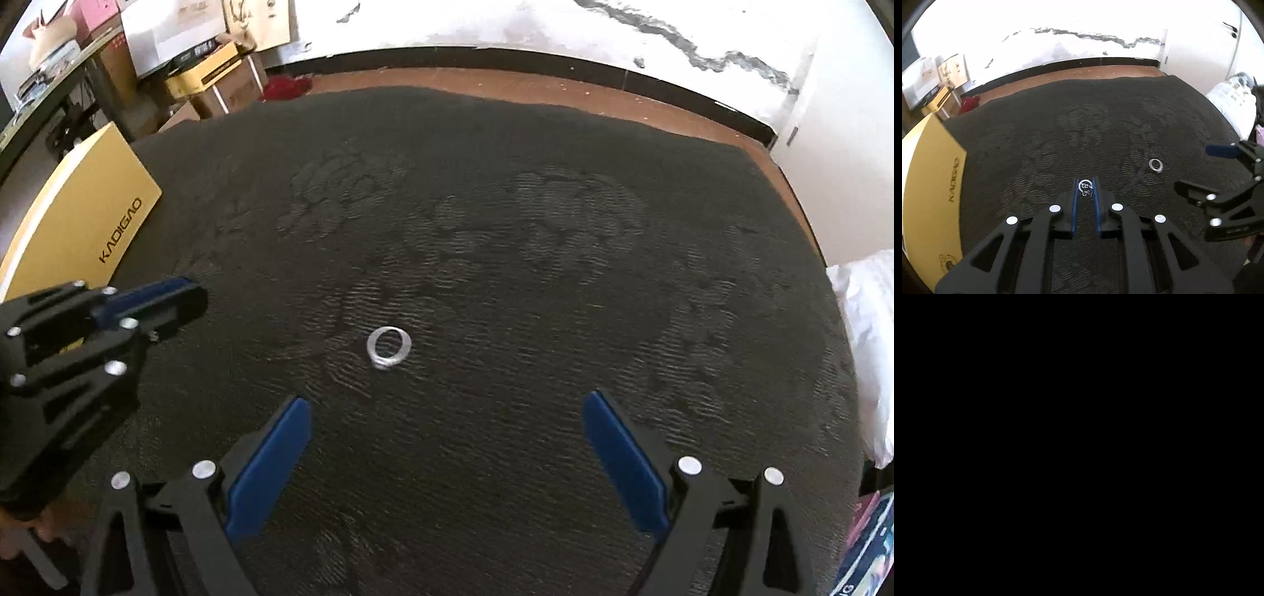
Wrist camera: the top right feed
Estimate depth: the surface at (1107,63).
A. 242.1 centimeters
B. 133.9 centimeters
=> B. 133.9 centimeters
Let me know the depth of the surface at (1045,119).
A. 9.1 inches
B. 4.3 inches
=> A. 9.1 inches
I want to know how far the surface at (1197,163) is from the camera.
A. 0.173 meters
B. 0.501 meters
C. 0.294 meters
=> A. 0.173 meters
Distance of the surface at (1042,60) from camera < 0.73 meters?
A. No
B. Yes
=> A. No
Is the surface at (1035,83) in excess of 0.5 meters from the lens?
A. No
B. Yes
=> B. Yes
